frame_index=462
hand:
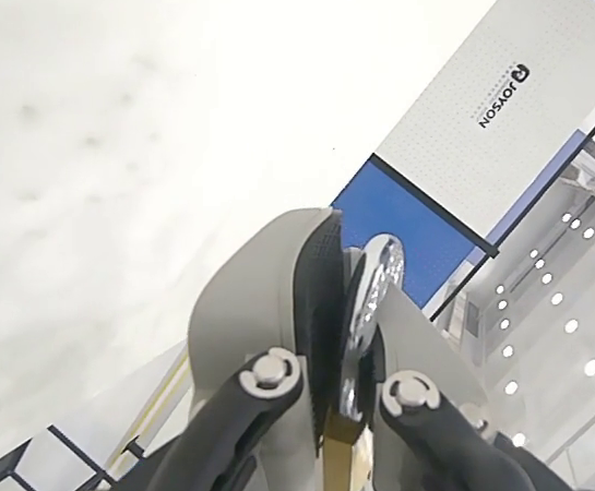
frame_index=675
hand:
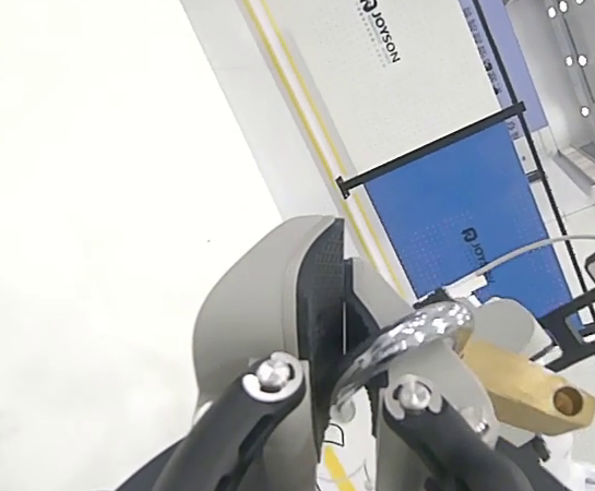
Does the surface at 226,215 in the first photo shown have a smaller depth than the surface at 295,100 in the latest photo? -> Yes
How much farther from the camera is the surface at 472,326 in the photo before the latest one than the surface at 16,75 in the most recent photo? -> 1287.8 cm
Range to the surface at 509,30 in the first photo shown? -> Approx. 279.3 cm
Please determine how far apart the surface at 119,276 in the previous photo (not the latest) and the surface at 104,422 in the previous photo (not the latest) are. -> Approx. 381.6 cm
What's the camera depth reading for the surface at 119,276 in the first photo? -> Approx. 28.0 cm
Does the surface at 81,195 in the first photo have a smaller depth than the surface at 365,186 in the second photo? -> Yes
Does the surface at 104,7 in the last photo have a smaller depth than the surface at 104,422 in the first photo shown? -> Yes
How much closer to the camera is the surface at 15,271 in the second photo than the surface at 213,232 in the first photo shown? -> 5.0 cm
